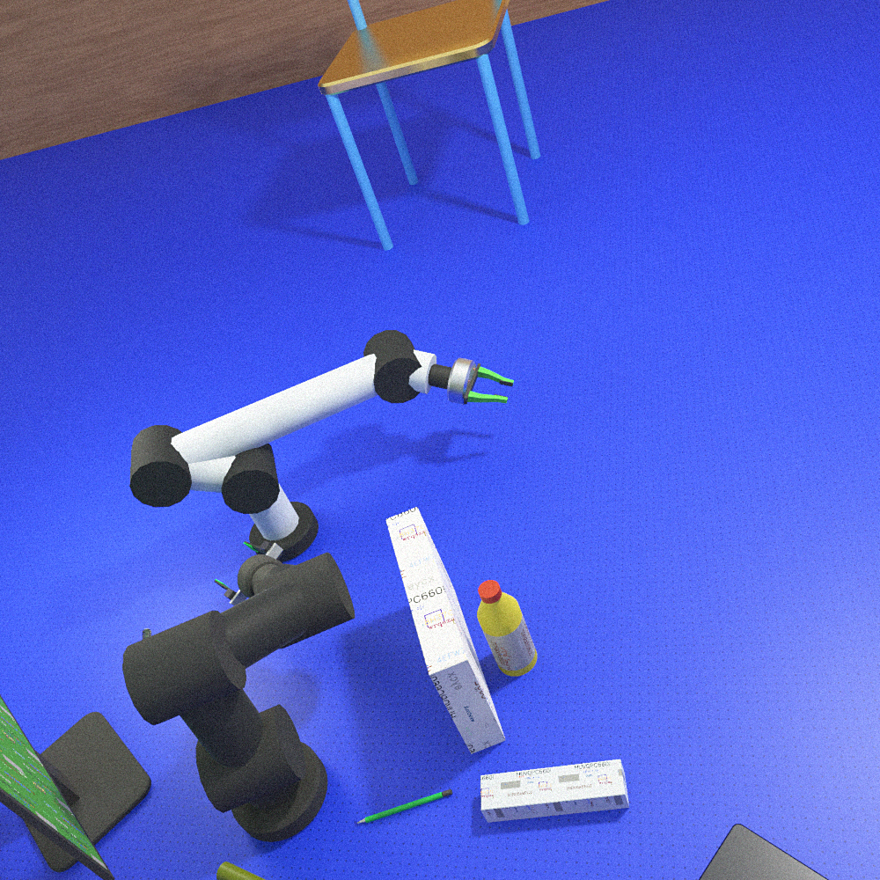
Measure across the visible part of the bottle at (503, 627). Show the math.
Actual size ≈ 5.6 cm
Endpoints: (485, 635), (523, 620)
Apparent size = sqrt((523 - 485)^2 + (635 - 620)^2) = 41 px
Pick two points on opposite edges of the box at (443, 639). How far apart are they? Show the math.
Actual size ≈ 34.3 cm
Endpoints: (401, 513), (481, 749)
Apparent size = sqrt((481 - 401)^2 + (749 - 513)^2) = 249 px
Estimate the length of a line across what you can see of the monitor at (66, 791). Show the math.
Actual size ≈ 23.7 cm
Endpoints: (52, 870), (79, 720)
Apparent size = sqrt((79 - 52)^2 + (870 - 720)^2) = 152 px
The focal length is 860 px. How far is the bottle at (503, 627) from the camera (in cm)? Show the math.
Distance from the camera = focal length * actual size / apparent size = 860 * 5.6 / 41 = 117.5 cm
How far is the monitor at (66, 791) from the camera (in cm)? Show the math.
Distance from the camera = focal length * actual size / apparent size = 860 * 23.7 / 152 = 134.1 cm
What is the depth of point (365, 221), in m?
2.51
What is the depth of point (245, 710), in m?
1.06
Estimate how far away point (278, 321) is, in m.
2.21
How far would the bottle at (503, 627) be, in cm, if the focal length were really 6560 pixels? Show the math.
Distance from the camera = focal length * actual size / apparent size = 6560 * 5.6 / 41 = 896.0 cm
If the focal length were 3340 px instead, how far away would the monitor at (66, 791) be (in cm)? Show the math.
Distance from the camera = focal length * actual size / apparent size = 3340 * 23.7 / 152 = 520.8 cm
